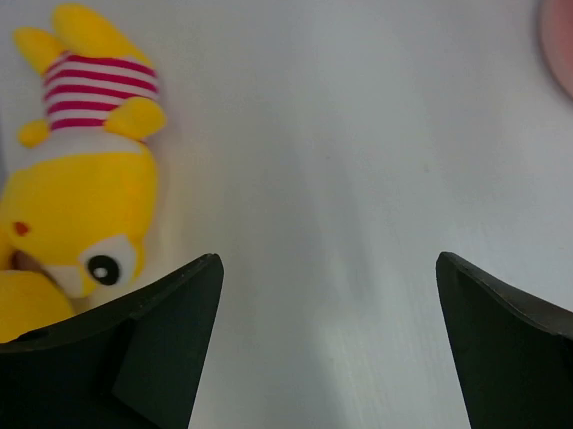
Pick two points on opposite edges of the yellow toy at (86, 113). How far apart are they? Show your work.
True size ~ 20.2 cm
Opposite edges: (71, 296), (95, 12)
Apparent size = sqrt((95 - 71)**2 + (296 - 12)**2) = 285 px
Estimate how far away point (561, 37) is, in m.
0.331
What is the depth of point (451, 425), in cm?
31.1
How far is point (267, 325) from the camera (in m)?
0.317
